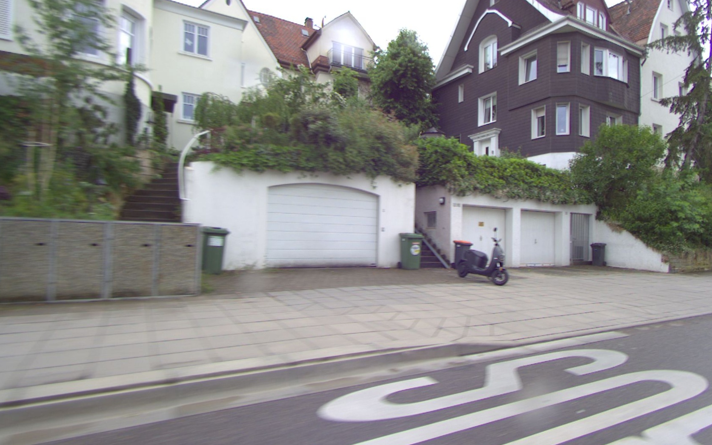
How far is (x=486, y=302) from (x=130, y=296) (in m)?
6.11

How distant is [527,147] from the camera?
22.2m

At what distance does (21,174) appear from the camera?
7599mm

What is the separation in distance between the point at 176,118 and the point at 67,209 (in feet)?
38.5

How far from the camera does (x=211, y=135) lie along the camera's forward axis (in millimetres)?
13463

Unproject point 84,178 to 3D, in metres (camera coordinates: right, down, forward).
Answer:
(-5.76, -0.89, 9.22)

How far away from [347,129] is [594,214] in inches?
478

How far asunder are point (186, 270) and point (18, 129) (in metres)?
4.65

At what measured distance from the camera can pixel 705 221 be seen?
16388 mm

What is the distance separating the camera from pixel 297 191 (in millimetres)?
11770

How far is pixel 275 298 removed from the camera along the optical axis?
7382 millimetres

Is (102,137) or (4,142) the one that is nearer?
(4,142)

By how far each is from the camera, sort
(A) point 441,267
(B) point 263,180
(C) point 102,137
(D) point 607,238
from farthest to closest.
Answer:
(D) point 607,238 > (A) point 441,267 > (B) point 263,180 > (C) point 102,137

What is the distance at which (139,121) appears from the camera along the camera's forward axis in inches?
485

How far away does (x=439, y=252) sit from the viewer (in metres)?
14.3

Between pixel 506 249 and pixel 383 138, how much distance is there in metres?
6.65

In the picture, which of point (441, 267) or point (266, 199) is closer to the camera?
point (266, 199)

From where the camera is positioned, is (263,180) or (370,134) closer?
(263,180)

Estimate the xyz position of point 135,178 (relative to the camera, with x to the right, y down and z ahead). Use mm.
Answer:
(-5384, -1027, 10527)

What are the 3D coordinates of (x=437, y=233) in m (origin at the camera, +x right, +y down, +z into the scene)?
(2.87, 0.37, 14.61)

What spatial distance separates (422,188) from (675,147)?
15.1 meters

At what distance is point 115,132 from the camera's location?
11.2 meters

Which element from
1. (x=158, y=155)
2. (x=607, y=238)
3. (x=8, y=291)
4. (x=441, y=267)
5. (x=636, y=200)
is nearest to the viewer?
(x=8, y=291)
